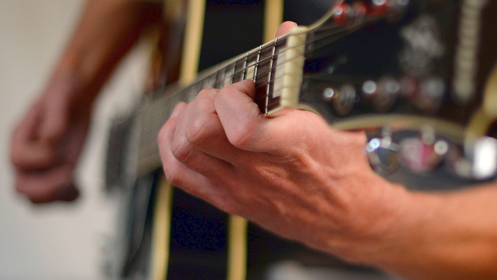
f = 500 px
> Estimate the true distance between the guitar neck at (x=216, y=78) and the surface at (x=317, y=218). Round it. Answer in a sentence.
The segment joining the guitar neck at (x=216, y=78) and the surface at (x=317, y=218) has a length of 17 cm.
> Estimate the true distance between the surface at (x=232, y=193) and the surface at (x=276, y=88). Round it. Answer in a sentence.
The segment joining the surface at (x=232, y=193) and the surface at (x=276, y=88) has a length of 12 cm.
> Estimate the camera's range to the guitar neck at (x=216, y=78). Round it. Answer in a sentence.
Measured from the camera, the guitar neck at (x=216, y=78) is 43 cm away.
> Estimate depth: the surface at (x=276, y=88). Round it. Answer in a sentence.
The camera is separated from the surface at (x=276, y=88) by 36 cm.
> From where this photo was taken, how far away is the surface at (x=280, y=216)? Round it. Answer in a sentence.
The depth of the surface at (x=280, y=216) is 46 cm.
